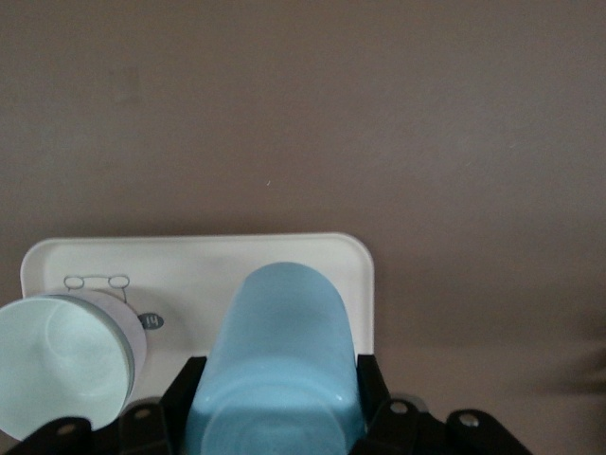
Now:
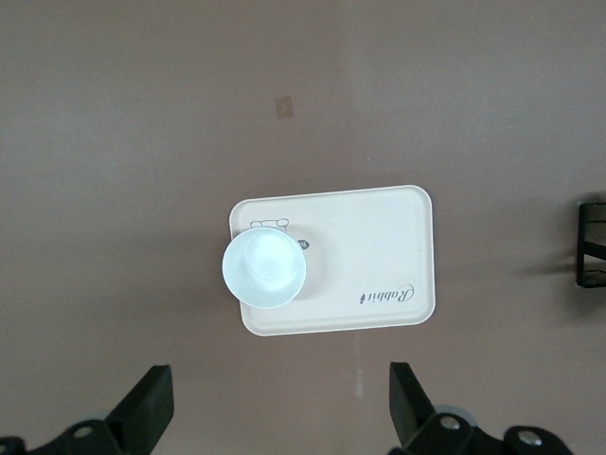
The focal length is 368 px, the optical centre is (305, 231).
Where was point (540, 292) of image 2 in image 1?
[550, 423]
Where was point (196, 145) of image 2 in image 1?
out of view
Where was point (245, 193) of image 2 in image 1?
[56, 226]
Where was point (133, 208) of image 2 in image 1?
out of view
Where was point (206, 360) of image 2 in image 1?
out of view
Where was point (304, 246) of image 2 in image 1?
[155, 324]
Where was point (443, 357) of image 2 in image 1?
out of view
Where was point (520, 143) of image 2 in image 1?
[529, 174]
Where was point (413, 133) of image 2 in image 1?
[348, 143]
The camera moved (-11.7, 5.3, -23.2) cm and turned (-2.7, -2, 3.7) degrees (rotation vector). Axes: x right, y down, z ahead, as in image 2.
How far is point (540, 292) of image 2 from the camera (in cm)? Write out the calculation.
In image 1: (550, 423)
Lens distortion: small
Without the rotation = (550, 423) rotated by (2.7, 2, -3.7) degrees = (575, 389)
Parallax in y = 389 - 292 = 97 px
Pixels from centre = 389 - 231 = 158 px
Depth = (focal length · move down - pixels from centre · move ahead) / parallax = (368 · 5.3 - 158 · (-23.2)) / 97 = (1950.4 - (-3665.6)) / 97 = 5616 / 97 = 57.9 cm
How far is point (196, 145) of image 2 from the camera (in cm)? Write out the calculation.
In image 1: out of view, so can't triangulate
Depth ≈ 54.9 cm
